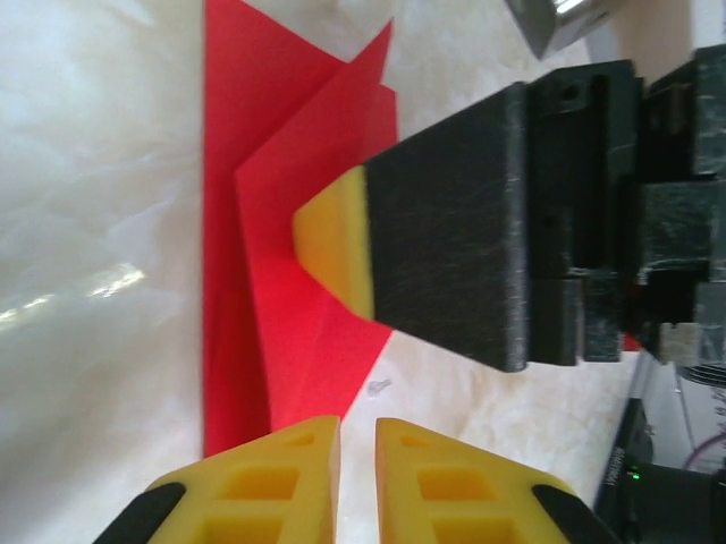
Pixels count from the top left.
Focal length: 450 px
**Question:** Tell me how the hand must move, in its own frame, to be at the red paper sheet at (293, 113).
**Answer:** Left 2.4 centimetres, then up 5.4 centimetres, then forward 9.8 centimetres.

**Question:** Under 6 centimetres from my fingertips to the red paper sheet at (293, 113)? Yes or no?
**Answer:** No.

